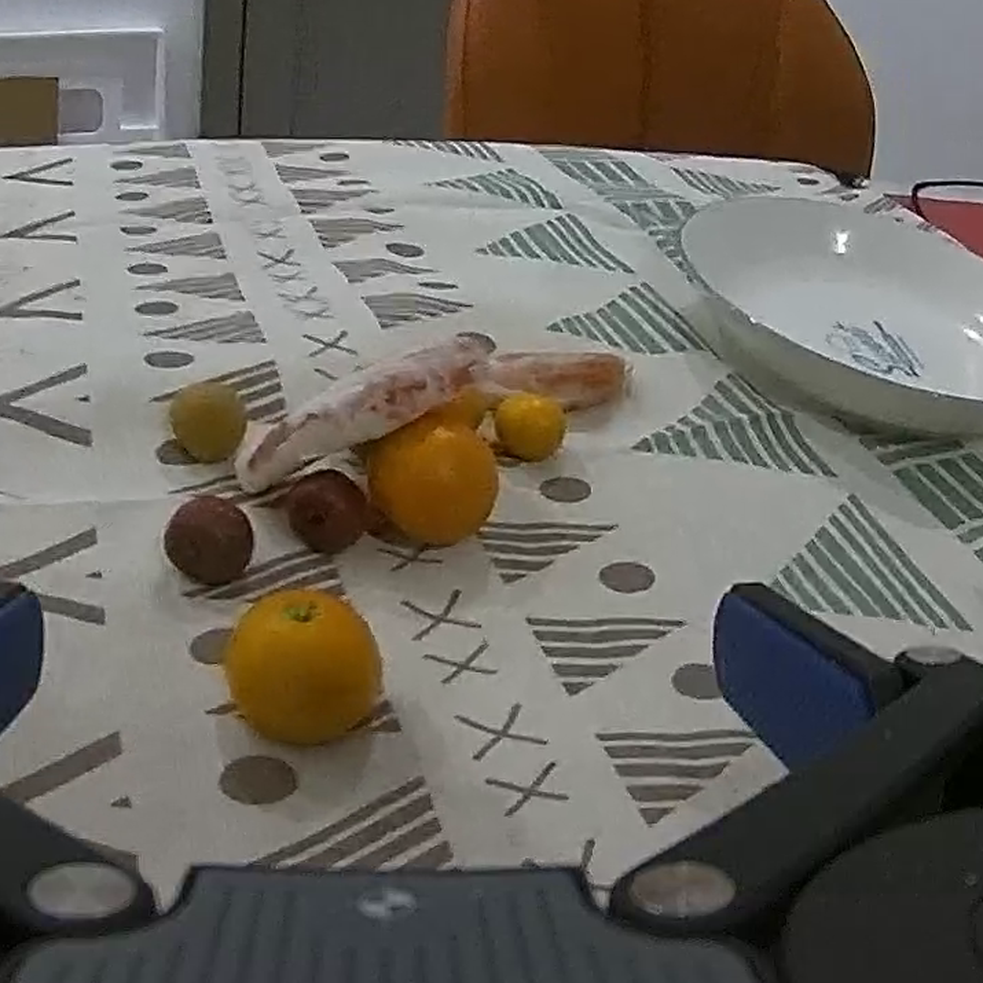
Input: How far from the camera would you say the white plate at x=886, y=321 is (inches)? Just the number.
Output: 19
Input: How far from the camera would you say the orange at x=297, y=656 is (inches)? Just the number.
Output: 9
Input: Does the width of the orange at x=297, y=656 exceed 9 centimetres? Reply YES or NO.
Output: NO
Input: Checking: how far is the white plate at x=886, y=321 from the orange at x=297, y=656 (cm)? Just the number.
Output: 38
